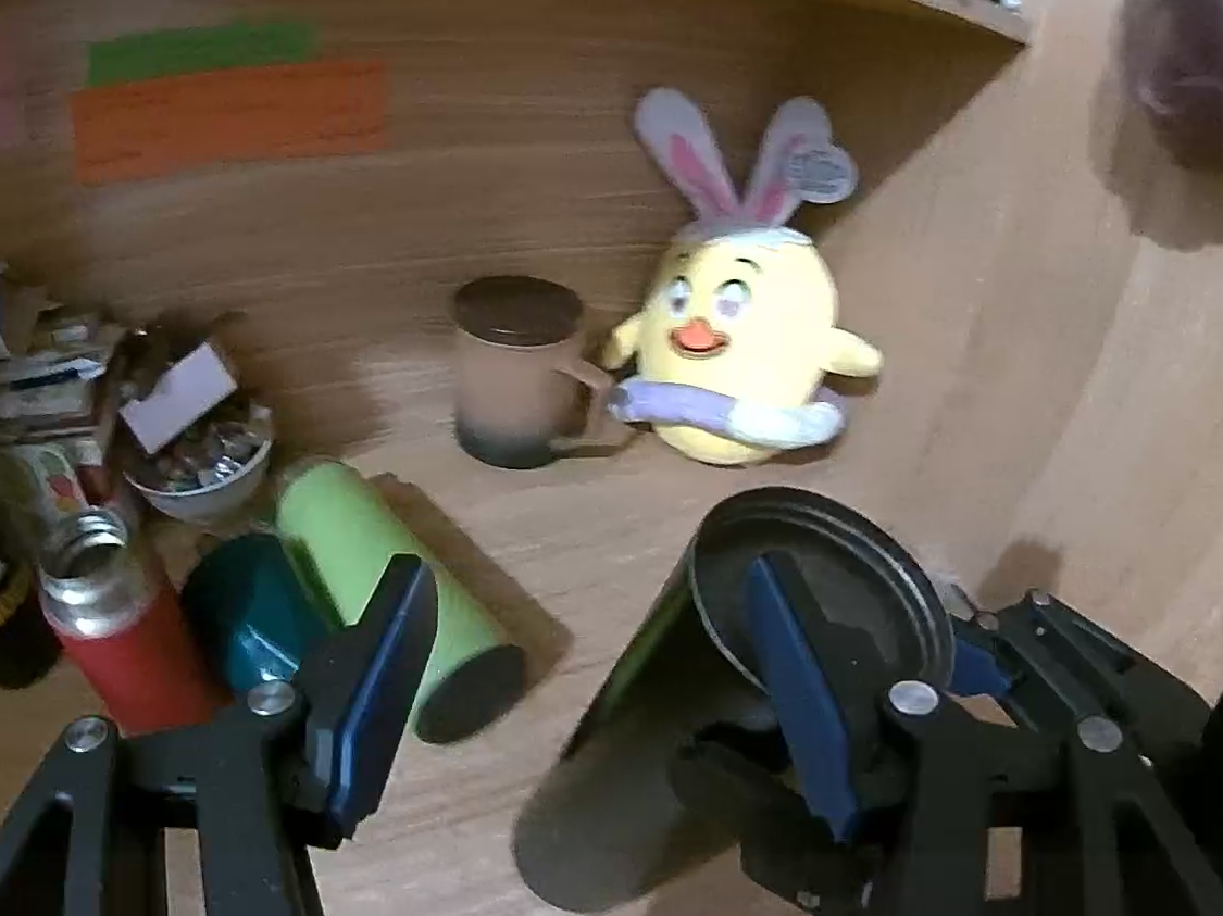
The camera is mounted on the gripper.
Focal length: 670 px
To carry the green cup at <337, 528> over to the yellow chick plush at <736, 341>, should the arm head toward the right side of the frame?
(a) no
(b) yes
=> (b)
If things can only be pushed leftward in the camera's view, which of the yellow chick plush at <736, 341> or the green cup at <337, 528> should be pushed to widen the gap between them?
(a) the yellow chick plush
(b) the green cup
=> (b)
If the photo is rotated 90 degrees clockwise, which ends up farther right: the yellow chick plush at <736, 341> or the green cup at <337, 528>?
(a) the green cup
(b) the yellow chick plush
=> (b)
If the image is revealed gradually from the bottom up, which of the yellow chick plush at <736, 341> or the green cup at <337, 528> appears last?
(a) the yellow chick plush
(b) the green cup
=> (a)
